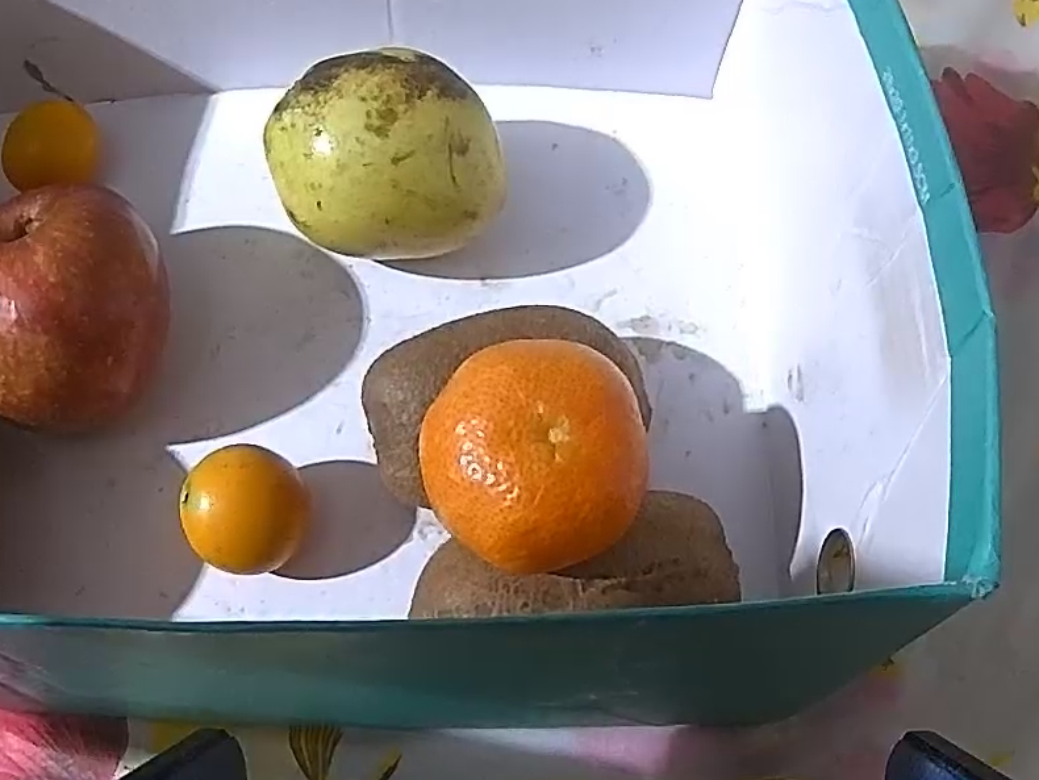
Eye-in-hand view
Trimming the picture from its left side, which would disappear sooner: the red apple or the mandarin @ column 530, row 445?
The red apple.

As the camera sees it, on which side, left or right, is the red apple free to be touched without a sideways swipe also catching the mandarin @ column 530, row 445?
Left.

If you slide a sheet of paper up over the printed photo from its bottom edge, which of the mandarin @ column 530, row 445 or the red apple gets hidden first?
The mandarin.

With pixel rows counted downward from the top edge, which has the smaller row number, the mandarin @ column 530, row 445 or the red apple?
The red apple.

